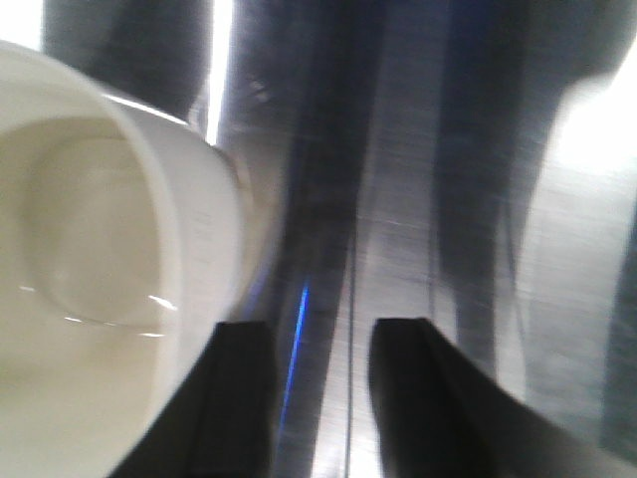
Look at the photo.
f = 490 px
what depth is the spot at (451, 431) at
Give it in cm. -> 7.3 centimeters
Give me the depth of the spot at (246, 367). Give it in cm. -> 8.8 centimeters
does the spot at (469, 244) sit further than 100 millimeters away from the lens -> yes
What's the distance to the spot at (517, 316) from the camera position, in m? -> 0.228 meters
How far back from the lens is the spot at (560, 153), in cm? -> 22.5 centimeters
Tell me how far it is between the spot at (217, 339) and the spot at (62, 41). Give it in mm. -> 214 millimeters
